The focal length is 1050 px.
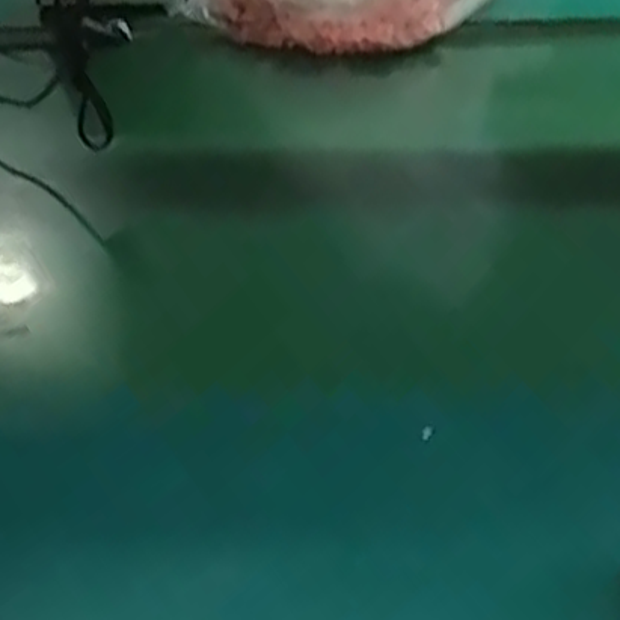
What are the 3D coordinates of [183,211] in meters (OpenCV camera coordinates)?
(-0.076, -0.059, 0.626)

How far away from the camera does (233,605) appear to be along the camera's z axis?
1.518 feet

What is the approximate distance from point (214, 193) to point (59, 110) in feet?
0.48

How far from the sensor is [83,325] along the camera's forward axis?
59.4cm

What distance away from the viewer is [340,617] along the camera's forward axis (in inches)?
18.36

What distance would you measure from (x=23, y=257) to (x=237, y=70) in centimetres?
21.9

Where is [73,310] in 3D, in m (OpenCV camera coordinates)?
(-0.137, 0.000, 0.603)

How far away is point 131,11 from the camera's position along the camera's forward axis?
81.2 centimetres

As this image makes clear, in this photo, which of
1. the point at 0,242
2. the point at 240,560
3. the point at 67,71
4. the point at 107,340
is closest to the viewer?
the point at 240,560

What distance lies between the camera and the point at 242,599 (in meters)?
0.46

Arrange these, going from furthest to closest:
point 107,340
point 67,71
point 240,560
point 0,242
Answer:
1. point 0,242
2. point 67,71
3. point 107,340
4. point 240,560

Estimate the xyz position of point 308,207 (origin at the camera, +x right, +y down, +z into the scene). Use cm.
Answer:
(-0.1, -6.2, 63.4)

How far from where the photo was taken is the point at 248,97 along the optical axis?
31.89 inches

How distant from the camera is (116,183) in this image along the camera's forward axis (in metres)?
0.73

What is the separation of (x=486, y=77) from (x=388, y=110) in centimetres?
8.7

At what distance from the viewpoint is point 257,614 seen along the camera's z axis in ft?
1.51

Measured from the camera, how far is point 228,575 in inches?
18.46

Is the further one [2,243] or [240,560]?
[2,243]

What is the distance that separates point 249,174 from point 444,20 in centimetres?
28.6

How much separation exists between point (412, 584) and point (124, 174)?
0.37 metres

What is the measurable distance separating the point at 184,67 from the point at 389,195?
0.758 ft

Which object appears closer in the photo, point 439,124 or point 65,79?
point 65,79

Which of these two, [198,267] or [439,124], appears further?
[439,124]
